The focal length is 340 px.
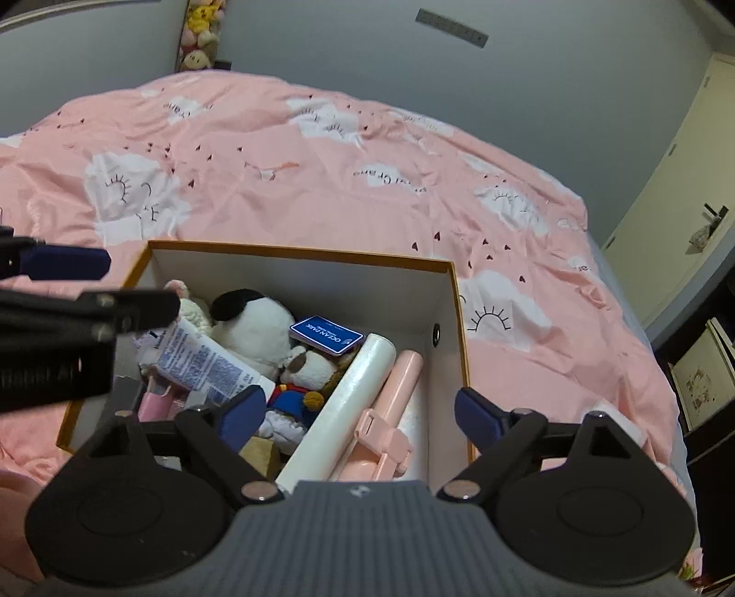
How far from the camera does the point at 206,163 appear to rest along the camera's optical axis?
20.01 inches

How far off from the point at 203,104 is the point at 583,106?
2.11 metres

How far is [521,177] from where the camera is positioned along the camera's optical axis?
3.430ft

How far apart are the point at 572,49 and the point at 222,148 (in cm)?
209.3

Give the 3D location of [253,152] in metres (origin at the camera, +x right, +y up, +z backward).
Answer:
(-0.211, 0.308, -0.604)

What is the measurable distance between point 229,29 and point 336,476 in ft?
8.25

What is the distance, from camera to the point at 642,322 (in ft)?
5.22

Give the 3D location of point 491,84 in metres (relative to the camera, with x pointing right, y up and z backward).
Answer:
(0.776, 1.339, -1.626)

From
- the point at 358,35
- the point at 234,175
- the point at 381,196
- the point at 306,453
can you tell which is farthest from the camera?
the point at 358,35

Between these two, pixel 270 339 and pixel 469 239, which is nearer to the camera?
pixel 270 339

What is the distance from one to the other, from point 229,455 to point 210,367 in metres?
0.20

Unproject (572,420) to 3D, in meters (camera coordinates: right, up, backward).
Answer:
(0.233, -0.123, -0.315)

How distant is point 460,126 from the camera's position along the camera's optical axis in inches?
73.06

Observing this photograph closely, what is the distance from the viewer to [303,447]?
0.25 metres

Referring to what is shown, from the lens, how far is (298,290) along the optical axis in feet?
1.09

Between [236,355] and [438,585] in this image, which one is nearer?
[438,585]

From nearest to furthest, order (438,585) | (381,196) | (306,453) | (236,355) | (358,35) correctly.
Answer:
(438,585), (306,453), (236,355), (381,196), (358,35)

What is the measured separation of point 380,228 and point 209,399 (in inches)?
12.74

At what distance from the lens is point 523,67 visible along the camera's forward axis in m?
1.50

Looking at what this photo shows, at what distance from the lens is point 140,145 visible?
19.31 inches

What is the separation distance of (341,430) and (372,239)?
27.6 centimetres

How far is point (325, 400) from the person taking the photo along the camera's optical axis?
0.28 metres

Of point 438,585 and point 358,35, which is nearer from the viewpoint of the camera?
point 438,585
